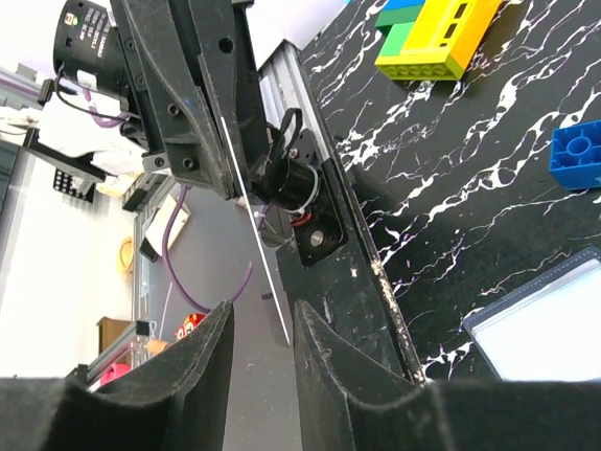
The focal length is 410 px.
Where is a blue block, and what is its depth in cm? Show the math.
Pixel: (576, 145)
Endpoints: (575, 126), (575, 189)
Size in pixels = 189 - 126 = 63 px
Physical size ≈ 4.6 cm
Distance = focal length × physical size / size in pixels = 410 × 4.6 / 63 = 29.9 cm
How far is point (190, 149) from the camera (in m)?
0.231
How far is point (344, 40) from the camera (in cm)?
57.2
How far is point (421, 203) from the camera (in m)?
0.405
